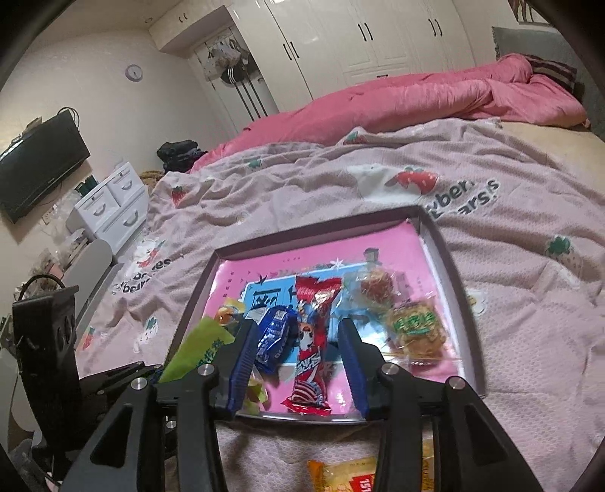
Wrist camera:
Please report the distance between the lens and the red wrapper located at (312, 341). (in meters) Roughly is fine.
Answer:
Estimated at 0.17m.
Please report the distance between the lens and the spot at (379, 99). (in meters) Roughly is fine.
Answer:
Estimated at 0.55m.
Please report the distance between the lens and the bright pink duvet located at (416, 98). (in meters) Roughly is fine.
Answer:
Estimated at 0.50m.
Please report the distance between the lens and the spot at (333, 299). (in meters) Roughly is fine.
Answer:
Estimated at 0.18m.
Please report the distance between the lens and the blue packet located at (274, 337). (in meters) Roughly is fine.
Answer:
Estimated at 0.21m.
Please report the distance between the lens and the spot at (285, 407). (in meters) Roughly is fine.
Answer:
Estimated at 0.17m.
